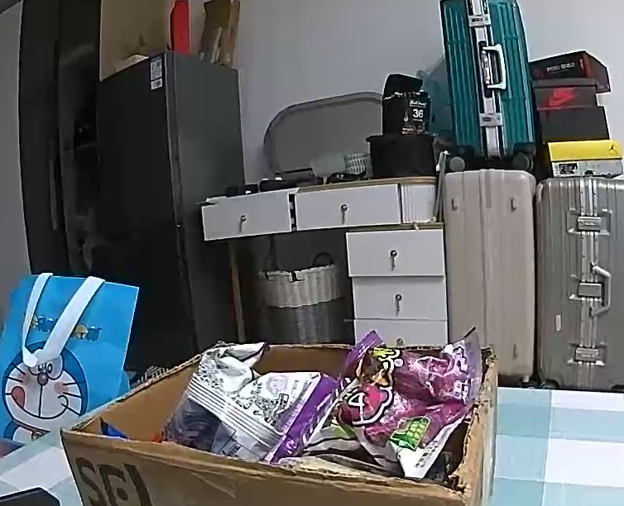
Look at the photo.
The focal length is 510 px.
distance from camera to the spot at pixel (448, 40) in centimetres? Approx. 188.0 cm
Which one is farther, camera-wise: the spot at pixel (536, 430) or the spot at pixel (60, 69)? The spot at pixel (60, 69)
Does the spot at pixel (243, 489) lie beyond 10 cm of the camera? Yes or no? Yes
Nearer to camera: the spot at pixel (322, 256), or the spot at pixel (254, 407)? The spot at pixel (254, 407)
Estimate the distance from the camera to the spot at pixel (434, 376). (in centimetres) Approx. 25.9 cm
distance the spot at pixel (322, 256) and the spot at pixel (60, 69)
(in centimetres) Approx. 214.4 cm
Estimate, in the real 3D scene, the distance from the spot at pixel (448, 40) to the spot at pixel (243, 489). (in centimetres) Approx. 202.6 cm
